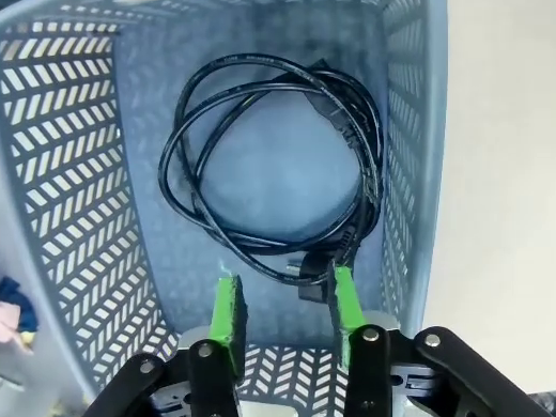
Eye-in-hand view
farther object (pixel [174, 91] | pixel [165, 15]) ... pixel [174, 91]
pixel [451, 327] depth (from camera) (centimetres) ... 31.2
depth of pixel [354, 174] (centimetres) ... 27.1
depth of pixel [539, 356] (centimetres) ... 30.8
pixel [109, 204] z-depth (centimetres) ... 28.0
